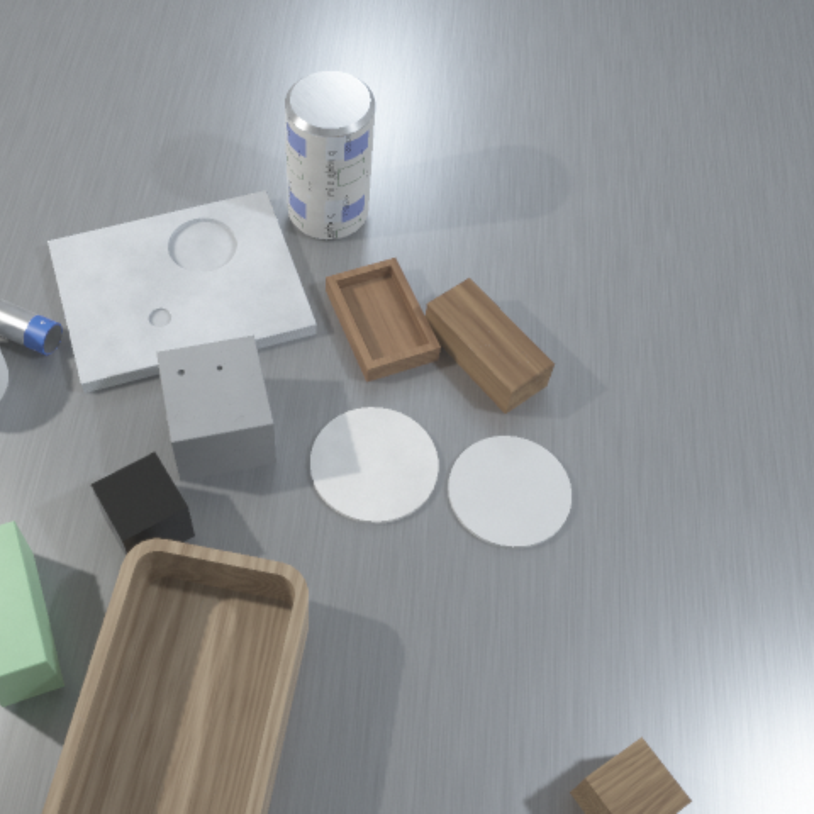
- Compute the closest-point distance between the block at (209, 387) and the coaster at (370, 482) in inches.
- approx. 0.9 inches
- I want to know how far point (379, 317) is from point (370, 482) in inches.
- approx. 5.5 inches
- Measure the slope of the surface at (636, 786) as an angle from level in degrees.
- approx. 0°
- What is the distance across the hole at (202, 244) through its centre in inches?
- approx. 2.2 inches
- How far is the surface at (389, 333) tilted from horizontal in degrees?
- approx. 0°
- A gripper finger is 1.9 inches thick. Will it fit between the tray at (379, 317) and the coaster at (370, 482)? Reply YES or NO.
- NO
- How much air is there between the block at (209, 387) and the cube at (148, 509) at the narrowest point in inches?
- approx. 0.4 inches
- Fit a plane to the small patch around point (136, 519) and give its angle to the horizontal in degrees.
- approx. 0°
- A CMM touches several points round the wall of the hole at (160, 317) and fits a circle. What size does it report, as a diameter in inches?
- approx. 0.7 inches
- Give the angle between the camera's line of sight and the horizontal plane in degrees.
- approx. 59°
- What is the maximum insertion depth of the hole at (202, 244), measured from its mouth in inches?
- approx. 0.2 inches
